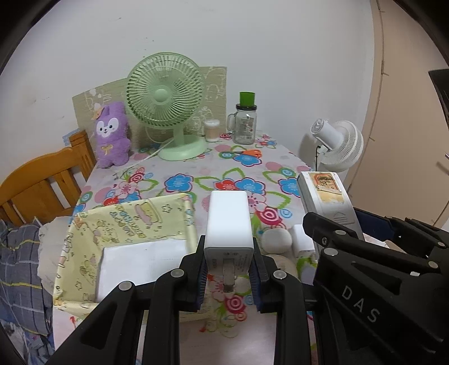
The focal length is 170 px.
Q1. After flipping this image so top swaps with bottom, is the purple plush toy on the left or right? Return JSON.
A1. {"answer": "left"}

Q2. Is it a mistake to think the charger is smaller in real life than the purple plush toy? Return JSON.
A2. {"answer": "no"}

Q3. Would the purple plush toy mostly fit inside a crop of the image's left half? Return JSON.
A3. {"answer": "yes"}

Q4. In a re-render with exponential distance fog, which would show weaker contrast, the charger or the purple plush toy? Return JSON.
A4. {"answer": "the purple plush toy"}

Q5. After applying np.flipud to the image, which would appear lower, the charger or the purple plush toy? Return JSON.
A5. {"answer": "the purple plush toy"}

